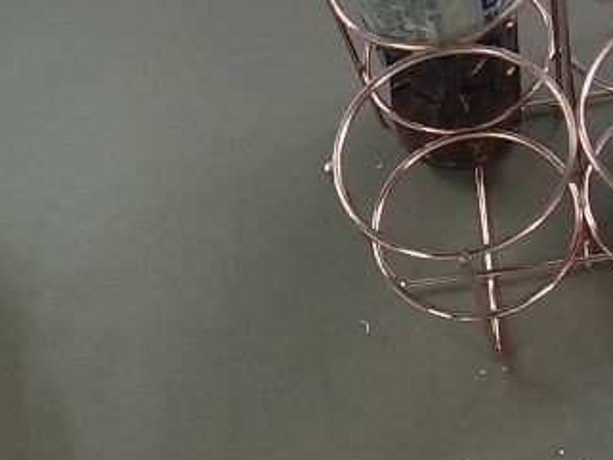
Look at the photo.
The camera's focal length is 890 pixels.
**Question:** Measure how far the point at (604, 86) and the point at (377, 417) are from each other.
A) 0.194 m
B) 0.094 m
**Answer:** A) 0.194 m

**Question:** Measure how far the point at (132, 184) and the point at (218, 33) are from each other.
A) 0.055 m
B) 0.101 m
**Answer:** B) 0.101 m

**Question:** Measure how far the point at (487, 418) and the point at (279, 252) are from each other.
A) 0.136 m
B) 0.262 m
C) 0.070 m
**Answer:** A) 0.136 m

